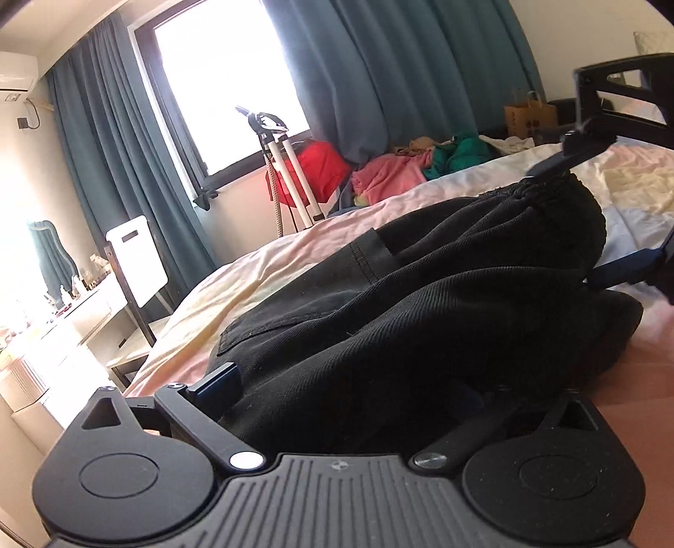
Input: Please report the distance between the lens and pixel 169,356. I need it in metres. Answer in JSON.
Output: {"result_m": 0.44}
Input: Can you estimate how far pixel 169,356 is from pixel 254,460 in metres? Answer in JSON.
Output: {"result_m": 0.46}
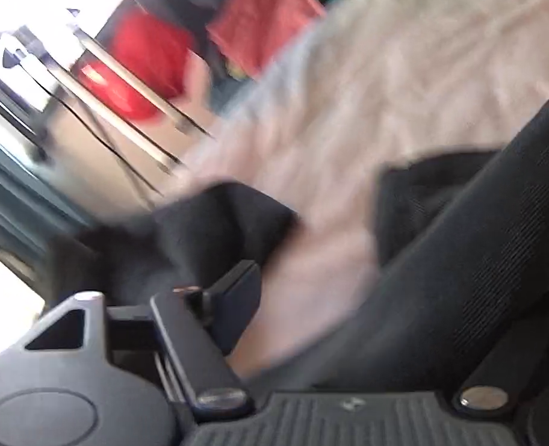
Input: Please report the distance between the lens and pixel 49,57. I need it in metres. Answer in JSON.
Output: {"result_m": 0.95}
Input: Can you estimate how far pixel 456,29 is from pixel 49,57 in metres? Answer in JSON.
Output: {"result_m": 0.98}
